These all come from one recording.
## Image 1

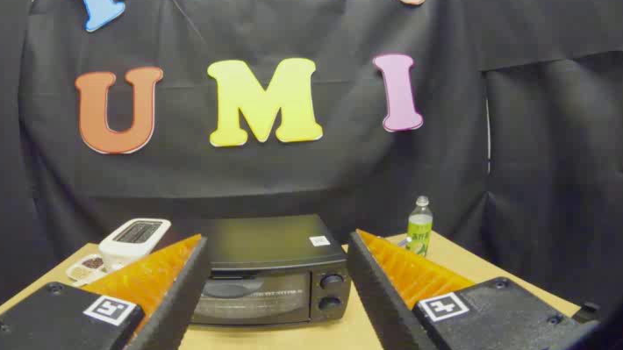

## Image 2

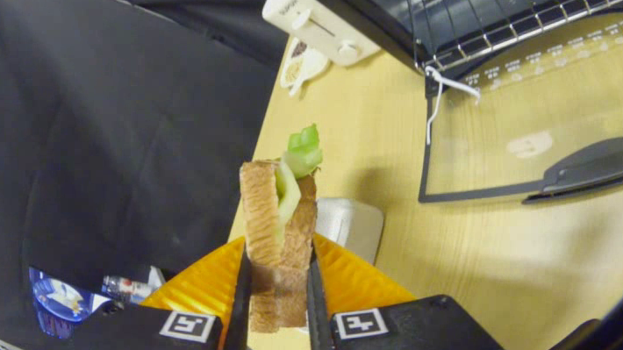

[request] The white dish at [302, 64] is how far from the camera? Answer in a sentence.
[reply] The depth is 20.0 inches.
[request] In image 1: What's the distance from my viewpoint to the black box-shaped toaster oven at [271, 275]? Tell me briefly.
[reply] 16.7 inches.
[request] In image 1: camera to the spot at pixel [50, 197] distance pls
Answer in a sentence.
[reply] The camera is 24.7 inches from the spot at pixel [50, 197].
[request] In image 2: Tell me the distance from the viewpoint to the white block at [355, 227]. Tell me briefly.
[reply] Looks like 9.0 inches.
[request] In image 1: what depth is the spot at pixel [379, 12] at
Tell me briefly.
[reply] Estimated at 31.5 inches.
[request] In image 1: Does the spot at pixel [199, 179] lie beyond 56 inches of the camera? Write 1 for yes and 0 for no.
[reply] 0
